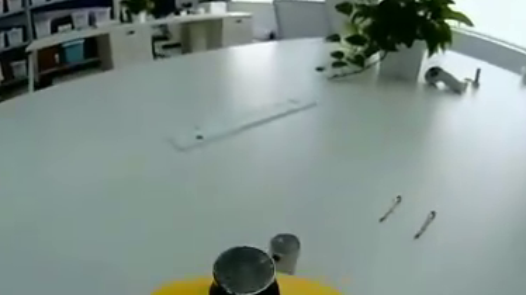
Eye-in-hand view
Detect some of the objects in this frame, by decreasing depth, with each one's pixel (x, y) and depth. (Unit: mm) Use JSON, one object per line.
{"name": "white storage bin", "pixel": [101, 16], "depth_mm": 4161}
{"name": "white storage bin", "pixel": [80, 18], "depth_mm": 3988}
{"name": "white storage bin", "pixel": [41, 25], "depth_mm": 3680}
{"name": "white storage bin", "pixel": [18, 68], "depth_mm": 3637}
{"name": "white storage bin", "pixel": [16, 35], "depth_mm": 3522}
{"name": "white desk", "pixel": [120, 44], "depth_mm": 2475}

